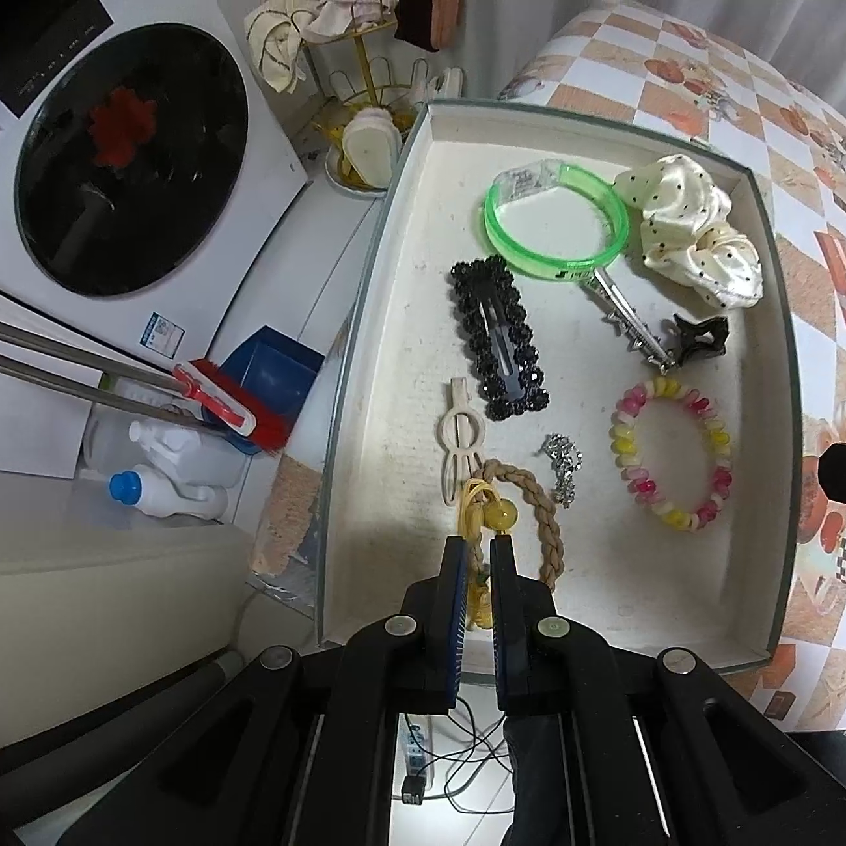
> Scanning the photo from top to bottom, do you reach the black hair clip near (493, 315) before the yellow bead near (500, 515)?
yes
> With the camera turning leftward, would whatever is at the centre of the current view leave the shot later or earlier than the white tray near (652, 586)?
later
> Trimming the image from the top edge downward, which of the yellow bead near (500, 515) or the black hair clip stays visible longer?
the yellow bead
